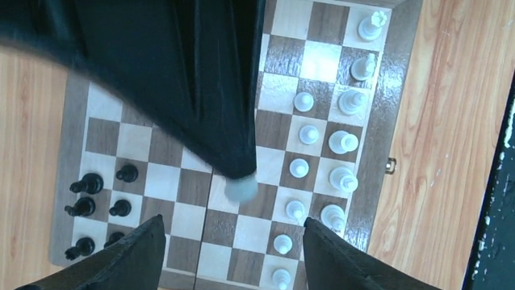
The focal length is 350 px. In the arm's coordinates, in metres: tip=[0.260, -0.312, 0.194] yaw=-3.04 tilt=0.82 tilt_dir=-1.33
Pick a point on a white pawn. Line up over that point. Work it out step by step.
White pawn: at (362, 68)
Where the gripper would land: (261, 188)
Error right in the image: about 0.080 m
Error up in the image: about 0.100 m
Image right, in the arm's axes = (cos(yaw), sin(yaw)) = (cos(-3.04), sin(-3.04)) = (-0.995, -0.101)
Image up, in the arm's axes = (-sin(yaw), cos(yaw)) = (0.101, -0.995)
Move = error right * image right + error up * image up = 0.080 * (-0.995, -0.101) + 0.100 * (0.101, -0.995) = (-0.070, -0.108) m
Goal = tip + move = (0.260, -0.312) + (-0.070, -0.108) = (0.190, -0.420) m
Length of the move = sqrt((-0.070)^2 + (-0.108)^2) = 0.129 m
Lined up before moving (within 0.02 m)? 0.129 >= 0.02, so no
